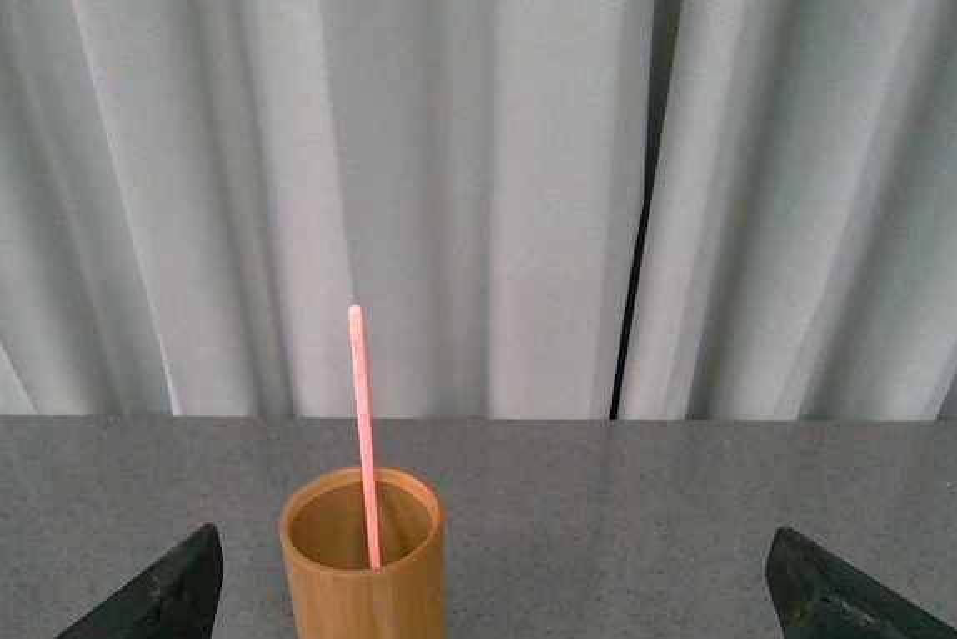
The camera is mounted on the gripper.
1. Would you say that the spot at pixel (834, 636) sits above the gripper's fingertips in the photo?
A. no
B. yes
A
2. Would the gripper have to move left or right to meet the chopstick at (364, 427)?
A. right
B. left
B
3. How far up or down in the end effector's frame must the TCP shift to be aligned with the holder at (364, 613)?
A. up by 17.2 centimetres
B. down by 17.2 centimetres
B
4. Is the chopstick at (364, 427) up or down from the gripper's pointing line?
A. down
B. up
A
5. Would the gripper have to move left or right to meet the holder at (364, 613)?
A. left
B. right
A
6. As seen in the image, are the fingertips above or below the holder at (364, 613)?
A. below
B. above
B
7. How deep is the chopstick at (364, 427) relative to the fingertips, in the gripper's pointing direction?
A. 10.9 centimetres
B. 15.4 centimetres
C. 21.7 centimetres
C
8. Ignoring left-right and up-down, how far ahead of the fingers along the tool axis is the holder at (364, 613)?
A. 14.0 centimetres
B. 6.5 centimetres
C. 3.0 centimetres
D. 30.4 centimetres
A
